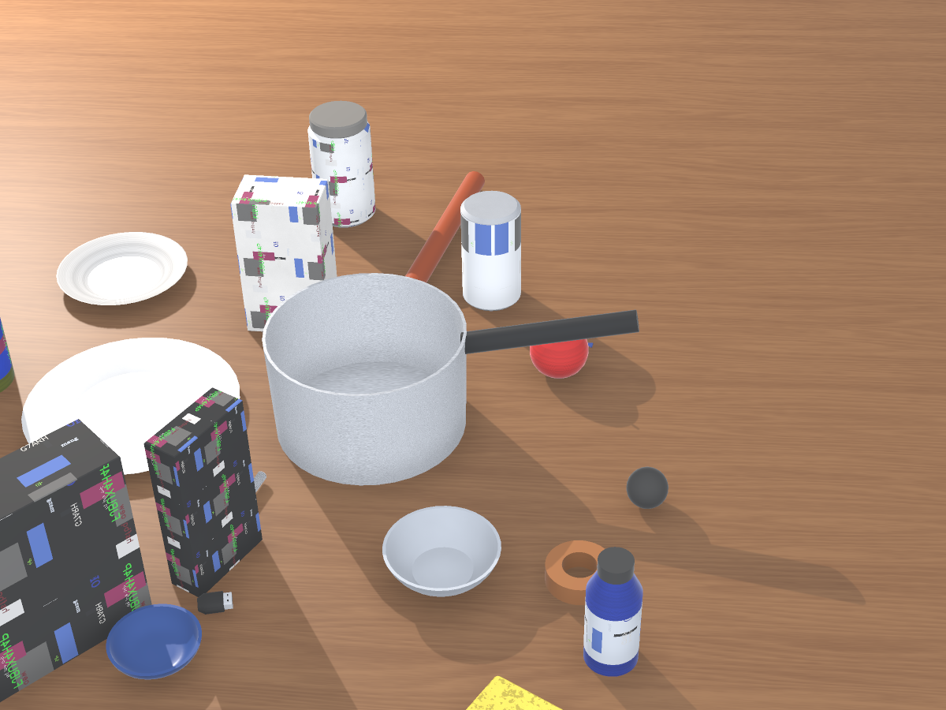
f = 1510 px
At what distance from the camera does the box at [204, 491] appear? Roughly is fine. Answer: 4 feet
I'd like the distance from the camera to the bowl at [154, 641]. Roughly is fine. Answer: 4 feet
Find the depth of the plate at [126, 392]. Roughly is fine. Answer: 5 feet
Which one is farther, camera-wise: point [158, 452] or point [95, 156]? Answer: point [95, 156]
